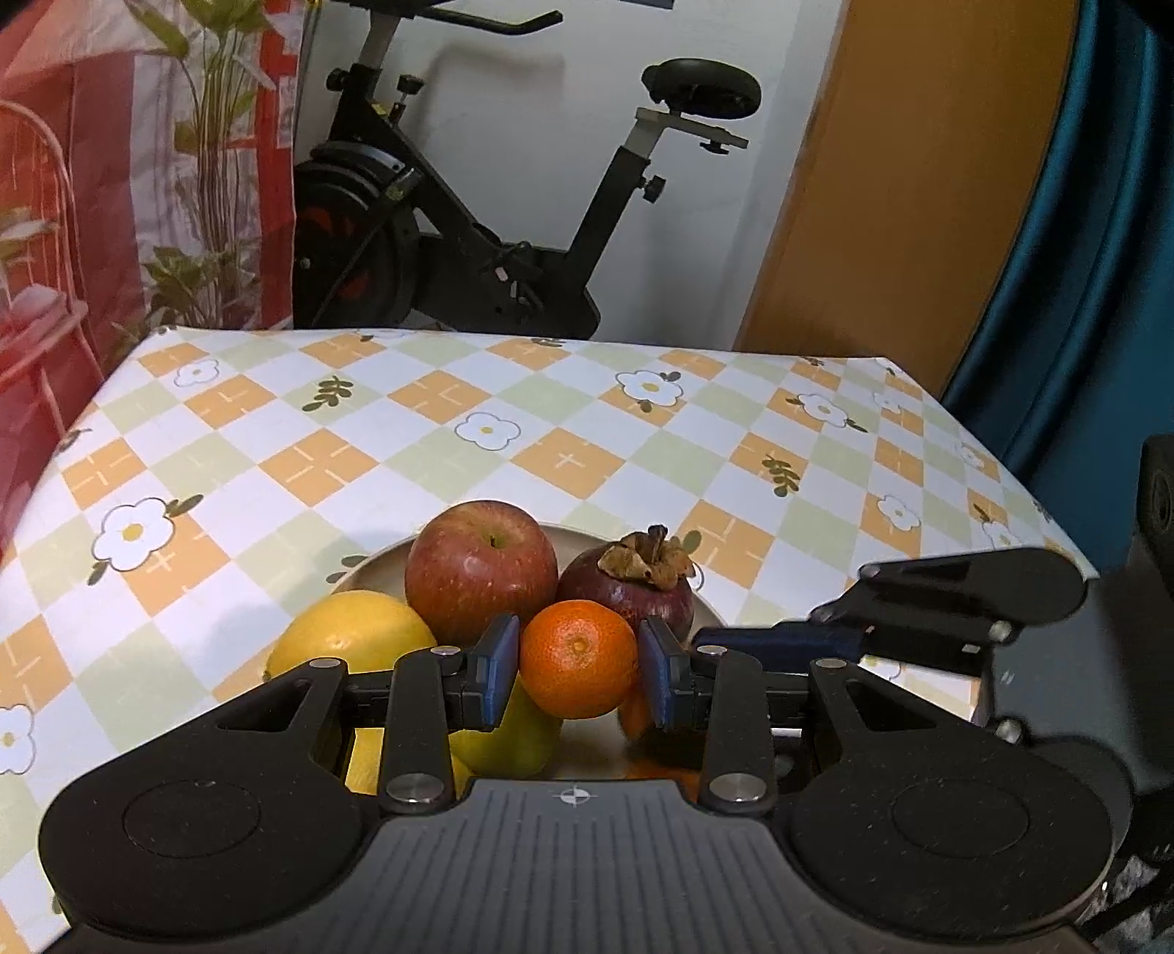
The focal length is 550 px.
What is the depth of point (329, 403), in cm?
34.8
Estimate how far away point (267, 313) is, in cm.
92.5
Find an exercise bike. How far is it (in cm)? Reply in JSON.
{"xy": [365, 263], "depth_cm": 103.0}
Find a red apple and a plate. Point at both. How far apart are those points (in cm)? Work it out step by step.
Red apple: at (483, 558), depth ≈ 20.2 cm
Plate: at (593, 746), depth ≈ 20.6 cm
Difference across the image ≈ 8.9 cm
Depth difference = 20.6 - 20.2 = 0.4 cm
Total distance = √(difference across the image² + depth difference²) = √(8.9² + 0.4²) = 8.9 cm
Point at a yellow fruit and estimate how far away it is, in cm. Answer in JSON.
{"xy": [365, 627], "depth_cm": 17.2}
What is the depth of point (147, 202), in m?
0.534
